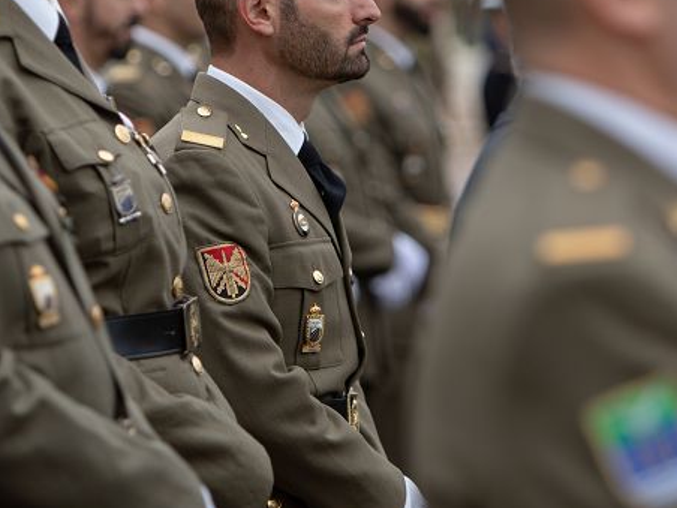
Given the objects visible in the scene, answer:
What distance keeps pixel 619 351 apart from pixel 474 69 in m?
75.6

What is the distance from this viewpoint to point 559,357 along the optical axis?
434 centimetres

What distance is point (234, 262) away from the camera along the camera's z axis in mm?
9477

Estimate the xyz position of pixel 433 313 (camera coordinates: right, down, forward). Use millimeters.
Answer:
(126, 79, 4985)

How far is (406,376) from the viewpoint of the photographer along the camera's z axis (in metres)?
18.0

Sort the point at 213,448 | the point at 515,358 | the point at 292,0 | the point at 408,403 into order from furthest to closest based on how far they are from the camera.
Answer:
the point at 408,403 → the point at 292,0 → the point at 213,448 → the point at 515,358

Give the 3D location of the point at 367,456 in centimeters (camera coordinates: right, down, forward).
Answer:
(7, 52, 962)

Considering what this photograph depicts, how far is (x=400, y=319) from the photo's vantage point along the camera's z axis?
1787 cm

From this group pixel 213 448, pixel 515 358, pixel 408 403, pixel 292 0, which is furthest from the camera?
pixel 408 403

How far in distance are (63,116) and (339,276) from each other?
1.68 metres

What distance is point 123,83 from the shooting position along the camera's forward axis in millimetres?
18137

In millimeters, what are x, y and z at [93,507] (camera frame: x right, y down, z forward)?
(-454, 469, 6983)

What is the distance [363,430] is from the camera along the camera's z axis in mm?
10083

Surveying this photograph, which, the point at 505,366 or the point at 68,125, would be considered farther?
the point at 68,125

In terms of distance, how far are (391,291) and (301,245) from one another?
7059mm

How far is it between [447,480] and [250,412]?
15.7 ft

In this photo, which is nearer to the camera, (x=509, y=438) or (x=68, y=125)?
(x=509, y=438)

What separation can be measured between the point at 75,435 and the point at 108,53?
10645mm

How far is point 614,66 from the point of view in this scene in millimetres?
4814

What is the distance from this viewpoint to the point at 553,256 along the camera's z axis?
442 centimetres

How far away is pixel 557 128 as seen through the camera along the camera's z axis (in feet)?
15.8

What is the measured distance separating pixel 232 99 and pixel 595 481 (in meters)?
6.03

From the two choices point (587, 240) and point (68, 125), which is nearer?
point (587, 240)
